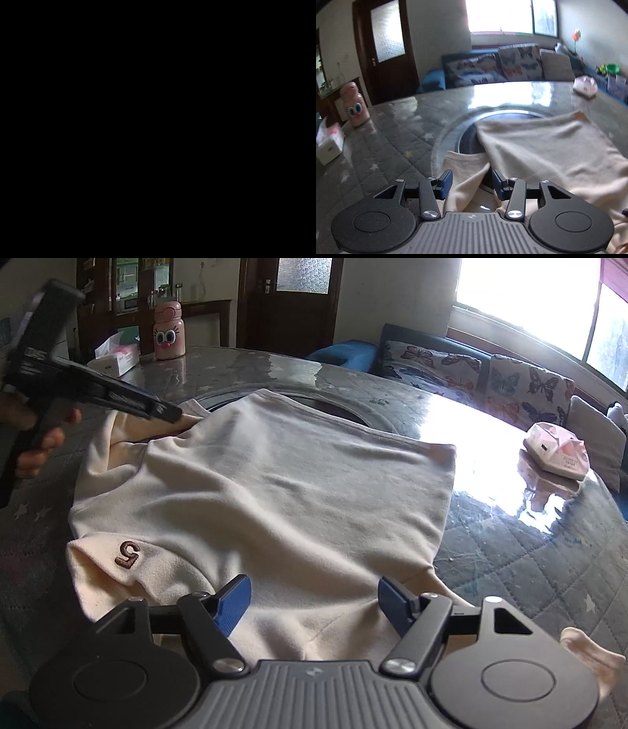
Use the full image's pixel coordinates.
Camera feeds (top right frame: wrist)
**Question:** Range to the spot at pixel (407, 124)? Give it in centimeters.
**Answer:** 29 cm

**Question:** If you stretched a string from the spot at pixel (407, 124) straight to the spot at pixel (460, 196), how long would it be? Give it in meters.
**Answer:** 0.21 m

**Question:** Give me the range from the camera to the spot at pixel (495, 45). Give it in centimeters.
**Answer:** 151 cm

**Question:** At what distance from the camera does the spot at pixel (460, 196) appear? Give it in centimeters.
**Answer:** 14 cm

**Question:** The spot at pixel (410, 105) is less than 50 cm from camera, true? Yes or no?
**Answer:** Yes

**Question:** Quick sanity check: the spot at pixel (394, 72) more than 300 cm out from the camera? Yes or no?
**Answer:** No

